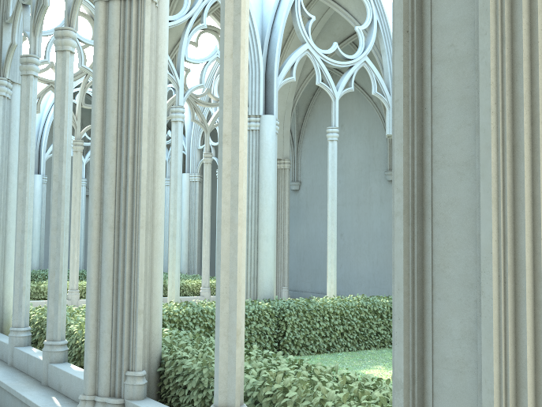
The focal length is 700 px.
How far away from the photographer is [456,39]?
2747mm

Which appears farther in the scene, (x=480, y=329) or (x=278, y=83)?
(x=278, y=83)

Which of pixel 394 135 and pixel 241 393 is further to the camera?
pixel 241 393

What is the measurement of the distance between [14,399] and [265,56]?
7.68 metres

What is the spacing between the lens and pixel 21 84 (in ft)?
27.1

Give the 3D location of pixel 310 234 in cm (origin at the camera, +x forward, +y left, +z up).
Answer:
(2375, -131, -104)

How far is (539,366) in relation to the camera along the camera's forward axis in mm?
2451

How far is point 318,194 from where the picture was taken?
2351 centimetres

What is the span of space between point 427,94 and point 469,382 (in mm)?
1115

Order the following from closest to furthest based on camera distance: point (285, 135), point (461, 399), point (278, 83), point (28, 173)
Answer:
point (461, 399), point (28, 173), point (278, 83), point (285, 135)

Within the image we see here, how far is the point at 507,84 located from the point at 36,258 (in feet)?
71.6

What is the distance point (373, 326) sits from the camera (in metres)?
12.2

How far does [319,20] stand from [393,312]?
49.3ft

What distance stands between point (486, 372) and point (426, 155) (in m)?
0.86

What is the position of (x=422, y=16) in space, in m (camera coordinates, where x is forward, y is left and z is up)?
(2.89, -0.61, 0.76)

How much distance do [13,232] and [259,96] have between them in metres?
4.80

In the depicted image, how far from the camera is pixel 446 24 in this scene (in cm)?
279

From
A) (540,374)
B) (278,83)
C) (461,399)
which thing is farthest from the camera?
(278,83)

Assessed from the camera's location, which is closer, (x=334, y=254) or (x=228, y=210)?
(x=228, y=210)

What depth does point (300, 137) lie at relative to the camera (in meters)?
24.3

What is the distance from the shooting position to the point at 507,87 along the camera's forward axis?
2513mm

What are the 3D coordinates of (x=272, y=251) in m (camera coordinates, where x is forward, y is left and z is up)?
(11.98, -0.02, -0.82)

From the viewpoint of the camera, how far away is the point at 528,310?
246 centimetres
